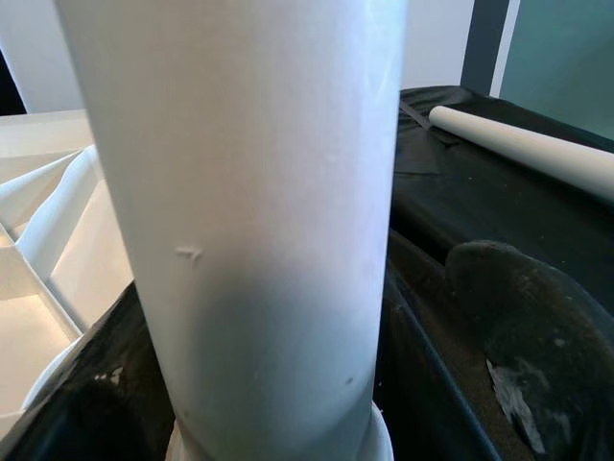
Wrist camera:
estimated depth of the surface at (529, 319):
7.1 cm.
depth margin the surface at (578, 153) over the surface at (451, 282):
22.0 cm.
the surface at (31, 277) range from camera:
22.0 cm.
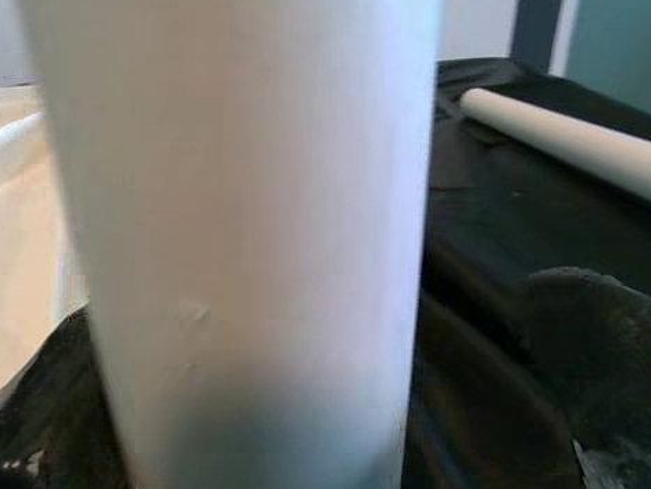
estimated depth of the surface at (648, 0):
82.1 cm.
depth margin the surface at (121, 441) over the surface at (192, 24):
2.4 cm.
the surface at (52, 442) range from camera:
6.1 cm.
